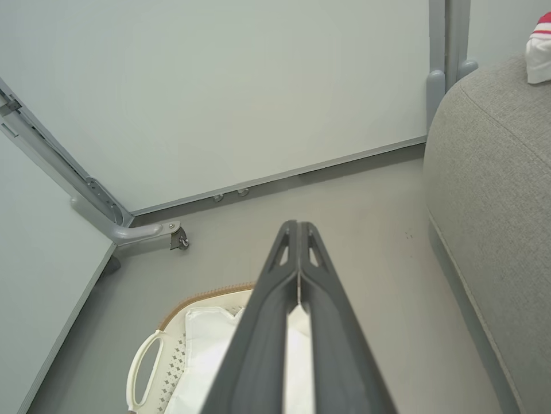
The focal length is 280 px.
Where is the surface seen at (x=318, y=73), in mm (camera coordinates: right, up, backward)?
(101, 307, -660)

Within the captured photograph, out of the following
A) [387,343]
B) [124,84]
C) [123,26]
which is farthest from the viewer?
[124,84]

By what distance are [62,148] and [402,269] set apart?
3.223 feet

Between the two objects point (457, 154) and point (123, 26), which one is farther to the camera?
point (123, 26)

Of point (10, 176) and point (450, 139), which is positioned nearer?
point (450, 139)

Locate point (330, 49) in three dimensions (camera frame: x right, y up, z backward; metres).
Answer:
(0.122, 0.344, -0.627)

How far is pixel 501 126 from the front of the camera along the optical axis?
285 millimetres

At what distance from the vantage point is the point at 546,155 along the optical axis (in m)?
0.232

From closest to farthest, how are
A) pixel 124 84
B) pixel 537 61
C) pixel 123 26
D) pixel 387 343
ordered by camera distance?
pixel 537 61, pixel 387 343, pixel 123 26, pixel 124 84

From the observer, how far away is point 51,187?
2.456 ft

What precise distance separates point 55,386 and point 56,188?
508 millimetres

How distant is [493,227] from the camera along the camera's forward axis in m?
0.274

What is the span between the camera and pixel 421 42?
1.971 feet

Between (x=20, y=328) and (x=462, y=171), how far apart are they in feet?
2.871

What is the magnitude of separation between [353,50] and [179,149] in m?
0.515

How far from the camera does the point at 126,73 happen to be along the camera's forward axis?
0.696 metres

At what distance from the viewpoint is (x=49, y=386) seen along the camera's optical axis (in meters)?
0.672

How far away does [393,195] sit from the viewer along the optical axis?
2.405 ft

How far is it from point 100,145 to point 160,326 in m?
0.602

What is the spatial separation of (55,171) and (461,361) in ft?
3.355

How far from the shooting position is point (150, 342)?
0.462 meters

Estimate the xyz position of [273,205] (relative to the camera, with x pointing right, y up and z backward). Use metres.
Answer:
(-0.005, 0.005, -0.889)

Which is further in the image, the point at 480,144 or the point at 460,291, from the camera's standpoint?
the point at 460,291
